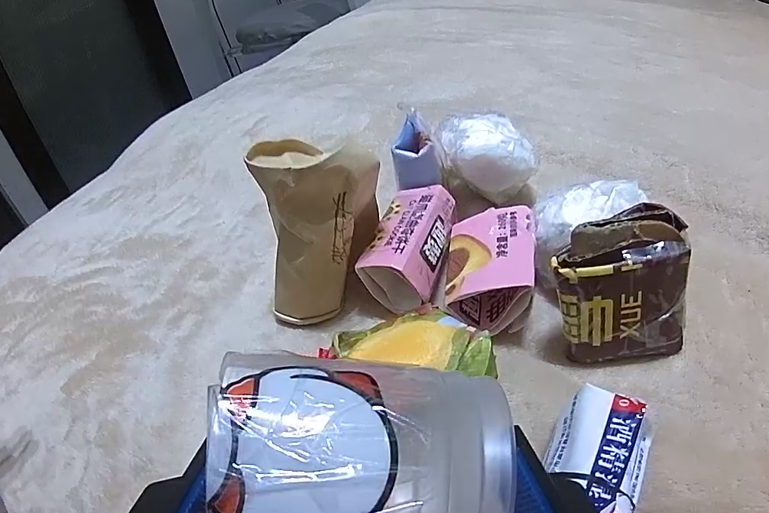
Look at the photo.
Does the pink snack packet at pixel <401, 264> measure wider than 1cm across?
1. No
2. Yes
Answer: 2
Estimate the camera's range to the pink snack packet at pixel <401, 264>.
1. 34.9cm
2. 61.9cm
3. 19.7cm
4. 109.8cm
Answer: 3
